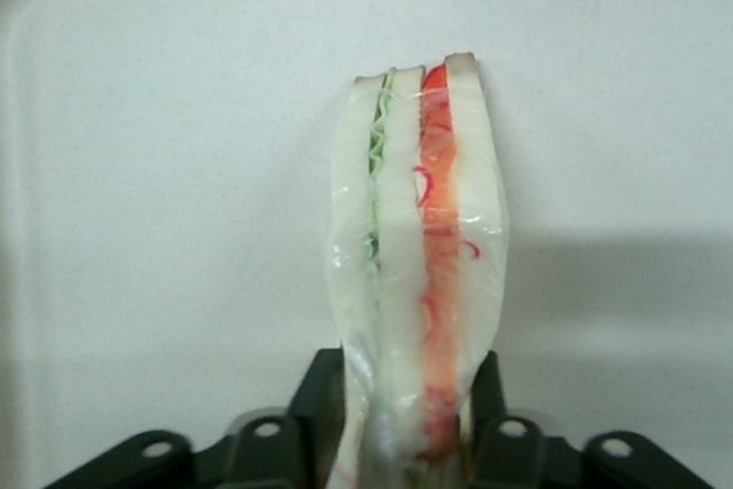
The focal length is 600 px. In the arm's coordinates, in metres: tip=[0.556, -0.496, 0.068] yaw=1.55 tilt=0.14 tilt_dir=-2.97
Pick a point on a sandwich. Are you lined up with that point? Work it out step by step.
Sandwich: at (417, 229)
Going straight down, the gripper lands at: (408, 380)
Gap right in the picture ≈ 0.004 m
Gap up in the picture ≈ 0.042 m
Picture right, in the arm's axes = (cos(yaw), sin(yaw)) = (cos(1.55), sin(1.55)) = (0.021, 1.000)
Picture up, in the arm's axes = (-sin(yaw), cos(yaw)) = (-1.000, 0.021)
Move = gap right × picture right + gap up × picture up = 0.004 × (0.021, 1.000) + 0.042 × (-1.000, 0.021) = (-0.042, 0.005) m
Target = tip + move = (0.556, -0.496) + (-0.042, 0.005) = (0.514, -0.491) m
Length of the move = √((-0.042)² + 0.005²) = 0.042 m
Lined up (within 0.02 m)? 0.042 ≥ 0.02, so no
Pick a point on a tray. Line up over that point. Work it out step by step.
Tray: at (724, 120)
Going straight down, the gripper lands at: (408, 380)
Gap right in the picture ≈ 0.112 m
Gap up in the picture ≈ 0.074 m
Picture right, in the arm's axes = (cos(yaw), sin(yaw)) = (cos(1.55), sin(1.55)) = (0.021, 1.000)
Picture up, in the arm's axes = (-sin(yaw), cos(yaw)) = (-1.000, 0.021)
Move = gap right × picture right + gap up × picture up = 0.112 × (0.021, 1.000) + 0.074 × (-1.000, 0.021) = (-0.072, 0.114) m
Target = tip + move = (0.556, -0.496) + (-0.072, 0.114) = (0.484, -0.382) m
Length of the move = √((-0.072)² + 0.114²) = 0.135 m
Lined up to begin with (within 0.02 m)? 0.135 ≥ 0.02, so no
